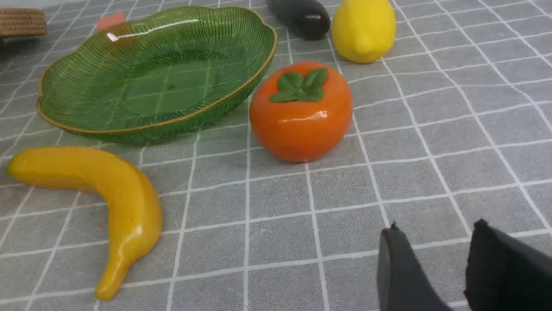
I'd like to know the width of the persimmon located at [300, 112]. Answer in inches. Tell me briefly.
The persimmon located at [300, 112] measures 3.2 in across.
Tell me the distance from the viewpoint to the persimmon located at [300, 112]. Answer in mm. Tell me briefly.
From the viewpoint of this photo, the persimmon located at [300, 112] is 281 mm away.
